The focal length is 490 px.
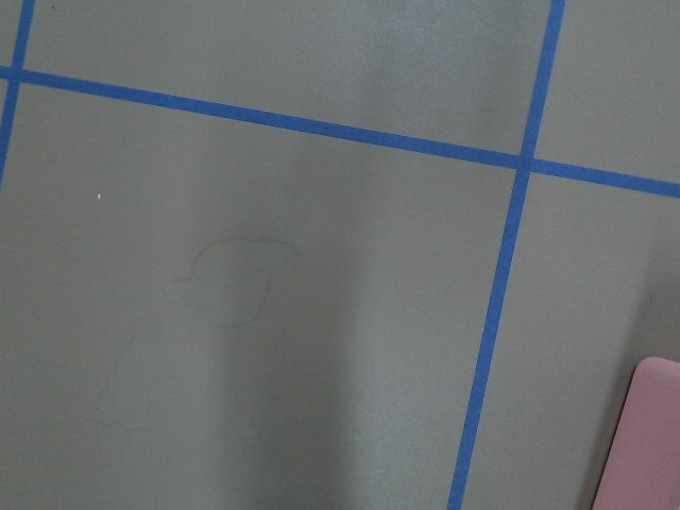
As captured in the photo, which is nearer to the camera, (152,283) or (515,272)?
(515,272)

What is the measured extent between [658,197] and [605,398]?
14.9 cm

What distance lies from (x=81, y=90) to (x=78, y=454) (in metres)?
0.28

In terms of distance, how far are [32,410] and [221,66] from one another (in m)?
0.31

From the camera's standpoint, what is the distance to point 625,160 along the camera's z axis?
1.144ft

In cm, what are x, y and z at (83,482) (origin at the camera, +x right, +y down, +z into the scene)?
(-20.3, 18.1, 38.6)

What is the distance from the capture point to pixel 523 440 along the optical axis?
1.174ft

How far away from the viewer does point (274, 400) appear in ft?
1.22

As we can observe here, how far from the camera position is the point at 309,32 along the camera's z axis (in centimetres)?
36.6

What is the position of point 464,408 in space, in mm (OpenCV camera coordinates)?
(91, 114, 361)

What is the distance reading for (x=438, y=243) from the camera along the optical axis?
14.21 inches

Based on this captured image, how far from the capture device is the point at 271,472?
37.4cm

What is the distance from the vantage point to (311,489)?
0.37 meters

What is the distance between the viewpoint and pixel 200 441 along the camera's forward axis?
14.89 inches

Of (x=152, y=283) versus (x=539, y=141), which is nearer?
(x=539, y=141)

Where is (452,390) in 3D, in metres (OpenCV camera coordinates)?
(0.082, 0.101, 0.362)

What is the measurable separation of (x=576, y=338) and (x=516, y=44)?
0.710 ft

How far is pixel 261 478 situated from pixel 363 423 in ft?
0.29

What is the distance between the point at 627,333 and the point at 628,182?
0.11m

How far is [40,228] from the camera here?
38.6 centimetres
